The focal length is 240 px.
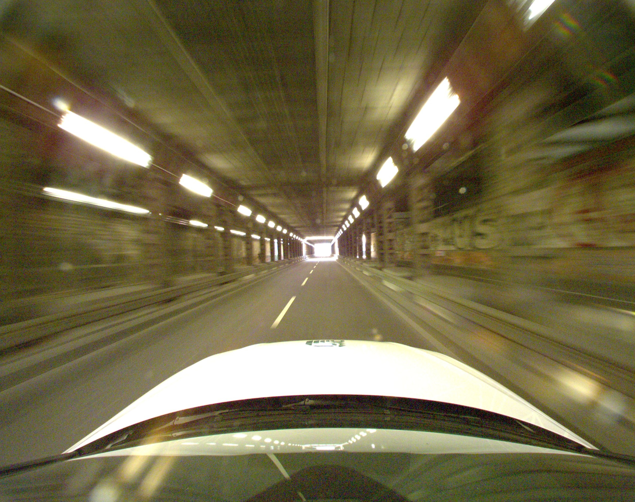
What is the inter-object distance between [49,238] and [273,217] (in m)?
13.3

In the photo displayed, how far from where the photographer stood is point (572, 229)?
28.0 ft

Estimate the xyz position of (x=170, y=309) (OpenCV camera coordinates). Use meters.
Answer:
(-4.09, 1.61, 6.43)

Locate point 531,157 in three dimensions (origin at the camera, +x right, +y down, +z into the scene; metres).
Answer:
(2.95, -1.28, 3.35)

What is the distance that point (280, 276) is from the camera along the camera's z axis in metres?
16.0

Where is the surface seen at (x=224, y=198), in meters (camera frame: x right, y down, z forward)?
(-4.74, -2.47, 11.58)

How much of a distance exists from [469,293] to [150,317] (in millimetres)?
6852

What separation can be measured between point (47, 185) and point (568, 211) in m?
19.8

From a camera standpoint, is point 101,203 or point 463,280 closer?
point 463,280

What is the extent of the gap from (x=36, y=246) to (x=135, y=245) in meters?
4.77

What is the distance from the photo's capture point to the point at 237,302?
7747mm

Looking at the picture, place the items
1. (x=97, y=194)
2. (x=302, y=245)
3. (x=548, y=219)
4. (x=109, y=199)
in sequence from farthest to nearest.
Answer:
(x=302, y=245) → (x=109, y=199) → (x=97, y=194) → (x=548, y=219)

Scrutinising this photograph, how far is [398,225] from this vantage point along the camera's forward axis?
28.2m

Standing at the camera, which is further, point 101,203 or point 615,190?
point 101,203

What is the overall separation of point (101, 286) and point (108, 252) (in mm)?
1736

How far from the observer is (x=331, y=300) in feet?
24.4

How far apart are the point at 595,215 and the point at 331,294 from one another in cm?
903

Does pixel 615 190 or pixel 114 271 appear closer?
pixel 615 190

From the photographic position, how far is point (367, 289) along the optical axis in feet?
31.0

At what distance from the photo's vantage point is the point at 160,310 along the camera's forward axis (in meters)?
6.30

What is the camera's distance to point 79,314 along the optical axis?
4188mm

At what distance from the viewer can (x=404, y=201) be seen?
52.9ft

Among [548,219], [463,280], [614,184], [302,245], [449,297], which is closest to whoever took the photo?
[449,297]
